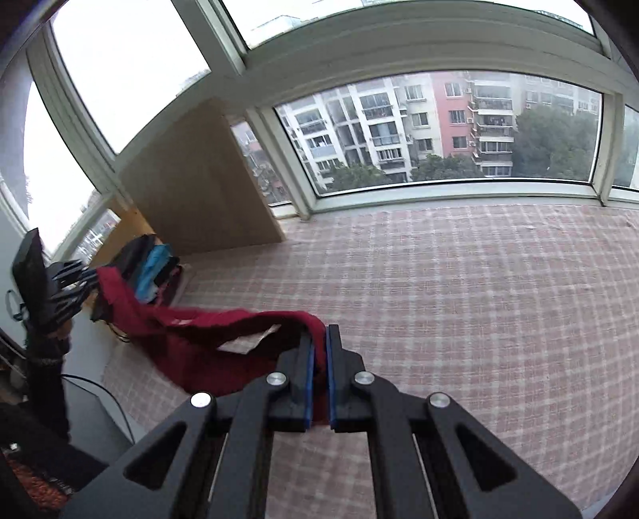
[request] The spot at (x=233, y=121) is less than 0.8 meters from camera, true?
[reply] yes
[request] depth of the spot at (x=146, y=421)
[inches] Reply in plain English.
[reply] The spot at (x=146, y=421) has a depth from the camera of 15.9 inches.
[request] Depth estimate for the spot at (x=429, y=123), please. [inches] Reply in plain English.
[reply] The camera sees the spot at (x=429, y=123) at a depth of 17.4 inches.
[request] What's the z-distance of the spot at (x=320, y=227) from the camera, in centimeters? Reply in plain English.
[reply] The spot at (x=320, y=227) lies at roughly 64.2 centimeters from the camera.
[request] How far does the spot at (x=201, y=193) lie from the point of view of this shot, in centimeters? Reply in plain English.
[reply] The spot at (x=201, y=193) is at a depth of 58.7 centimeters.
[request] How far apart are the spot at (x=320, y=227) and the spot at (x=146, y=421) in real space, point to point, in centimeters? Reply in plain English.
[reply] The actual distance between the spot at (x=320, y=227) and the spot at (x=146, y=421) is close to 69.3 centimeters.
